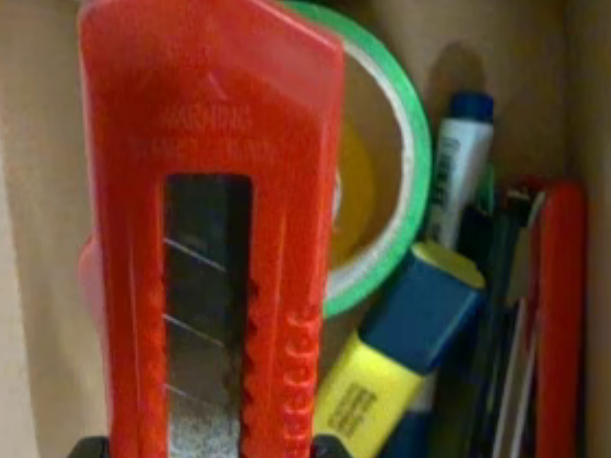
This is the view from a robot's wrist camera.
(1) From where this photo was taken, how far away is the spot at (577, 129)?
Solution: From the viewpoint of this photo, the spot at (577, 129) is 211 mm away.
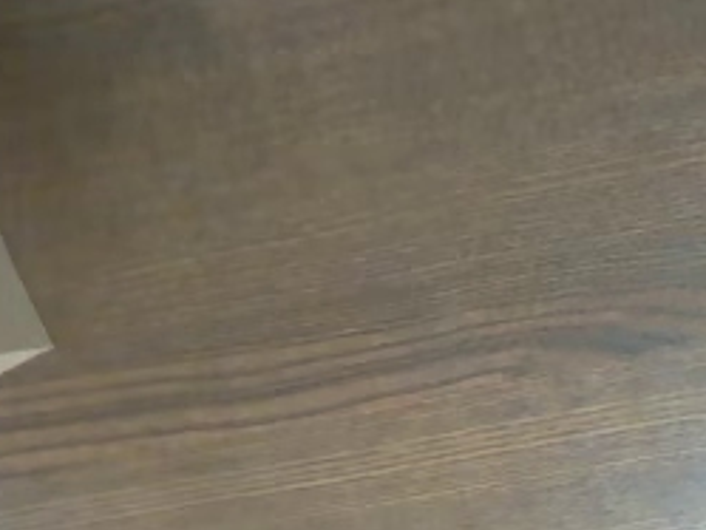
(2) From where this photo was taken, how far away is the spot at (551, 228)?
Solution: From the viewpoint of this photo, the spot at (551, 228) is 347 mm away.
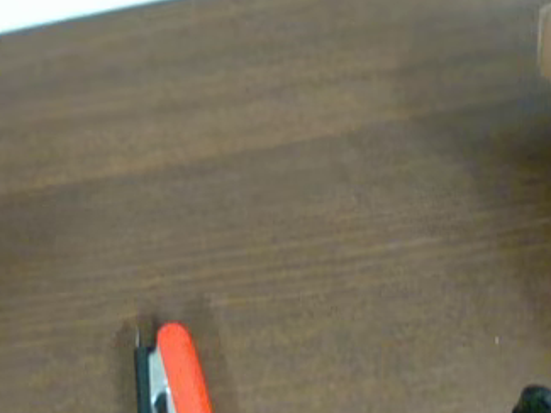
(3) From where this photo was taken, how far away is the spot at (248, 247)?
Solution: From the viewpoint of this photo, the spot at (248, 247) is 334 mm away.
